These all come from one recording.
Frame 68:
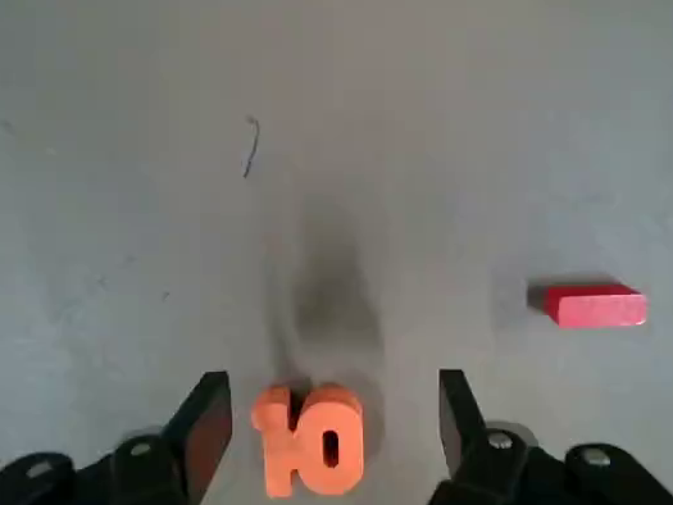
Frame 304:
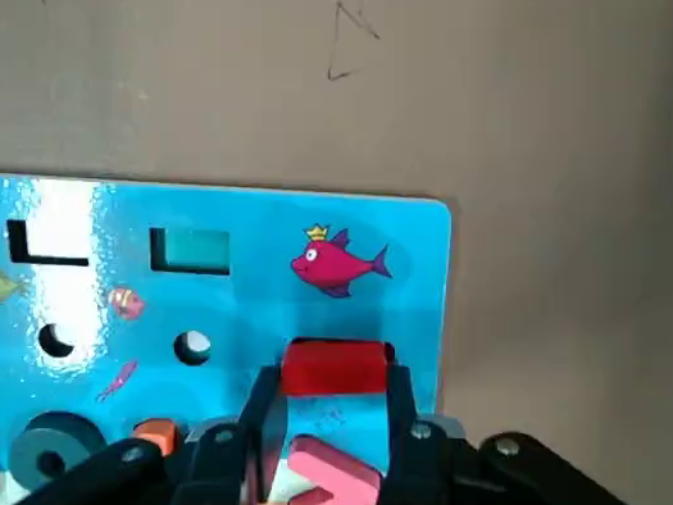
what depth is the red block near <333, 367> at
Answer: It's about 5.8 in away.
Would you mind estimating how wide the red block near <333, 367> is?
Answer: About 0.7 in, judging by the image.
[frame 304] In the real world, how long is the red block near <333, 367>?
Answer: I'd say 1.3 in.
